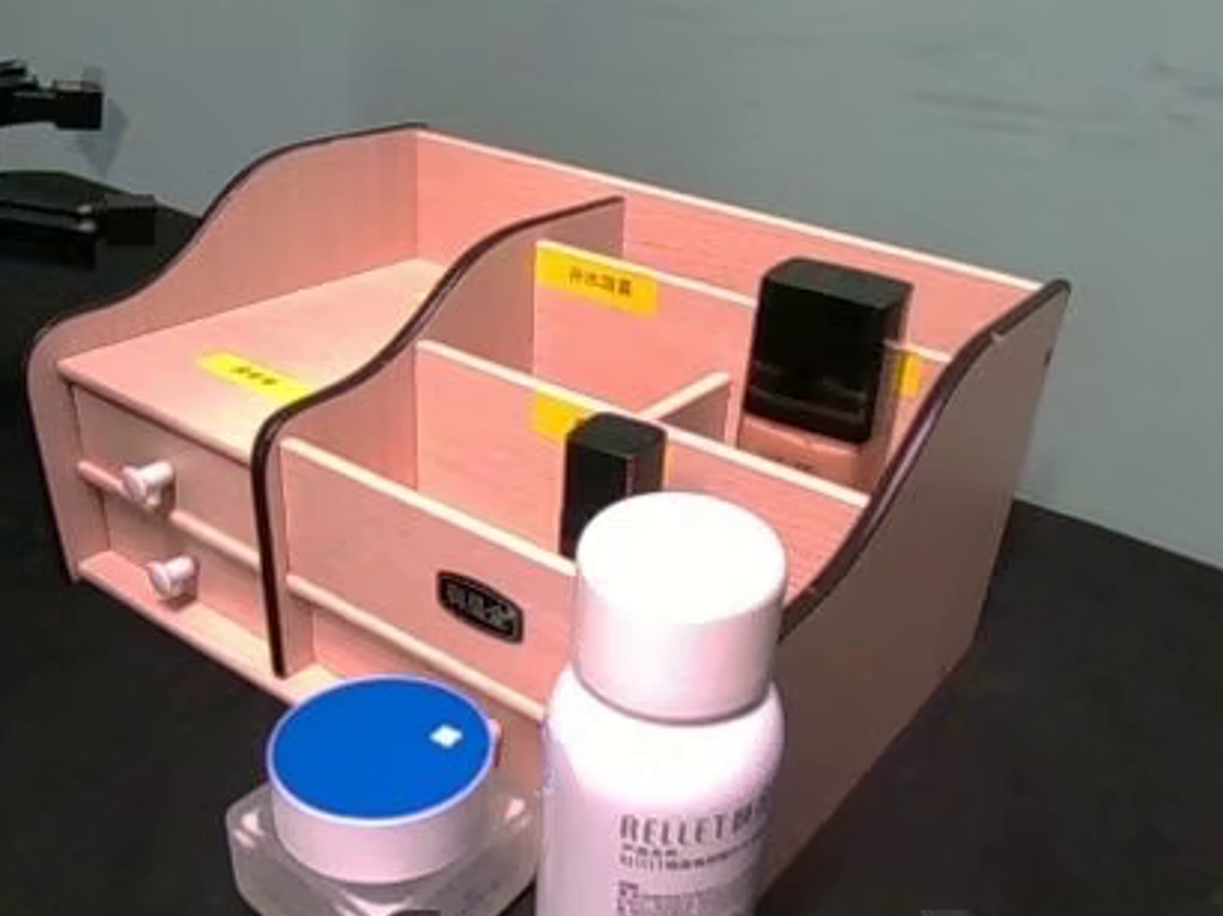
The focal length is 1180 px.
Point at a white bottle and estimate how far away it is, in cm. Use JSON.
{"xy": [663, 711], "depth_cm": 19.3}
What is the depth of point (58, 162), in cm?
90.1
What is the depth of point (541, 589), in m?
0.296
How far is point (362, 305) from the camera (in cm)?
45.6
